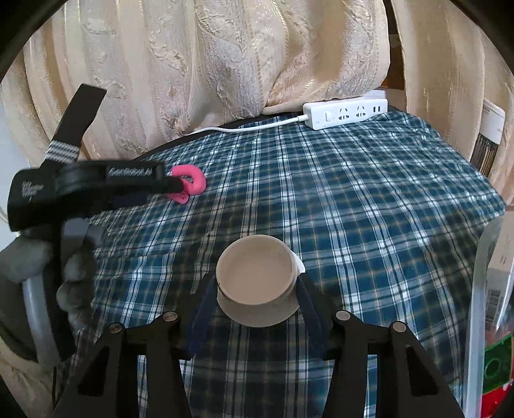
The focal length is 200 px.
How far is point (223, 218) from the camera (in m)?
0.199
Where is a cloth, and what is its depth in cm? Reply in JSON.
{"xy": [353, 209], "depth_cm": 16.6}
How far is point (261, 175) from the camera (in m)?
0.236
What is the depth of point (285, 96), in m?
0.331
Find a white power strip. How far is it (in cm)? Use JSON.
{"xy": [345, 113], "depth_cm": 28.5}
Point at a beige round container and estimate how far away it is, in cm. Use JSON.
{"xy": [257, 277], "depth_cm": 11.7}
